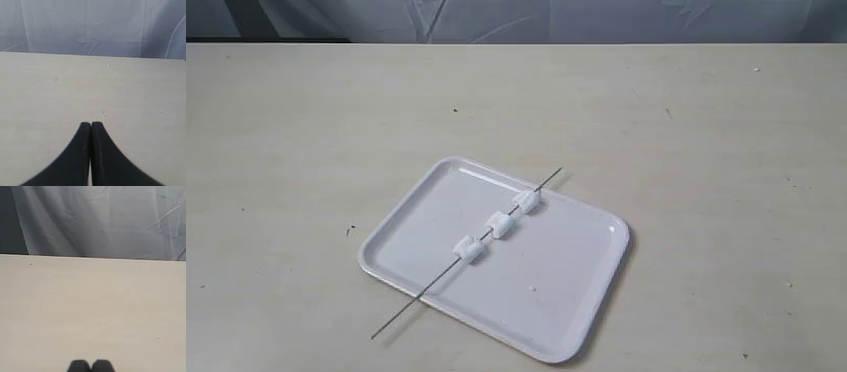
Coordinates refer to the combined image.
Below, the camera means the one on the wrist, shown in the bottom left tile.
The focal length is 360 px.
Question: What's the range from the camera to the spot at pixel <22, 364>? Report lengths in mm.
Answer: 406 mm.

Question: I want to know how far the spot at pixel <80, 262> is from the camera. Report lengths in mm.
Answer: 665 mm.

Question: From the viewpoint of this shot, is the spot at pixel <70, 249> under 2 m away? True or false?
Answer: True.

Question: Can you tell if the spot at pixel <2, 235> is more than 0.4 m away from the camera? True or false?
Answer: True.

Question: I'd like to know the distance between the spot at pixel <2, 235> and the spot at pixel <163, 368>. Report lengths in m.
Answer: 0.624 m.

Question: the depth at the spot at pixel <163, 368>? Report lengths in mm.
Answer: 400 mm.

